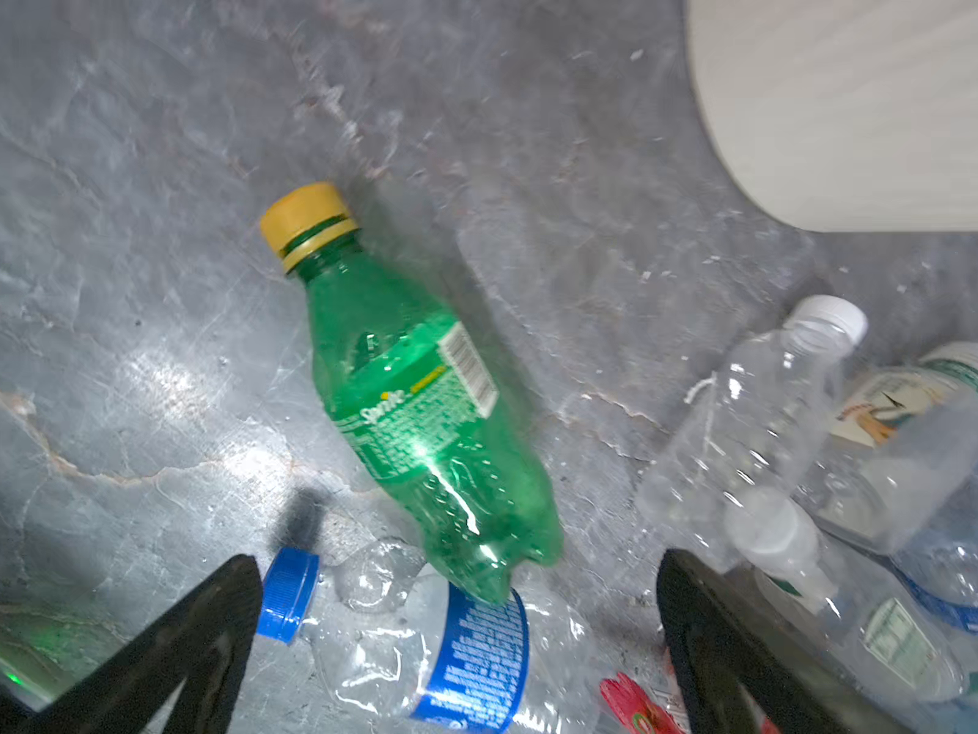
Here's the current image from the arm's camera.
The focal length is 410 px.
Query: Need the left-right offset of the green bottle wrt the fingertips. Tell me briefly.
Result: Estimate: 18 mm to the left.
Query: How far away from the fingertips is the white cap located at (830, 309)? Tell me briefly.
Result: I estimate 261 mm.
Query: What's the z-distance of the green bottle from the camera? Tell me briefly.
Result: 143 mm from the camera.
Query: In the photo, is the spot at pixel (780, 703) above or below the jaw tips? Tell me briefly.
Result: In the photo, the spot at pixel (780, 703) is below the jaw tips.
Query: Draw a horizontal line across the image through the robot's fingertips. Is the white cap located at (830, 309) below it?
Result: No.
